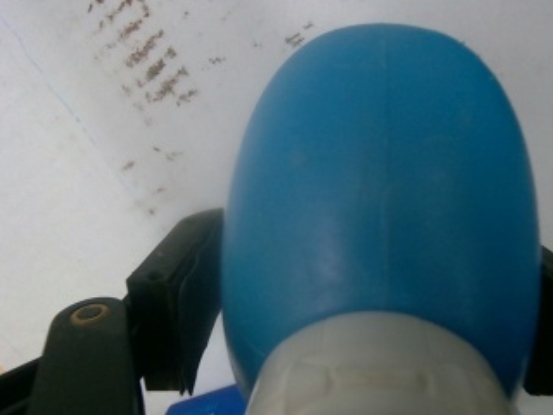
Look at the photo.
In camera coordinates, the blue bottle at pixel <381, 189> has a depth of 6.4 centimeters.
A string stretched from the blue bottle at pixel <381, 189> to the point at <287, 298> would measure 2.5 centimeters.
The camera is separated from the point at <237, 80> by 20.6 centimeters.
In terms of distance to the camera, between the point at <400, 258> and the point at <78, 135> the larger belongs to the point at <78, 135>.
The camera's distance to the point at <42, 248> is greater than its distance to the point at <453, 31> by 9.6 centimeters.
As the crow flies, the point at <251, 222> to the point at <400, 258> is 2.8 centimeters.
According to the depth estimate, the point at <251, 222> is 7.1 centimeters from the camera.
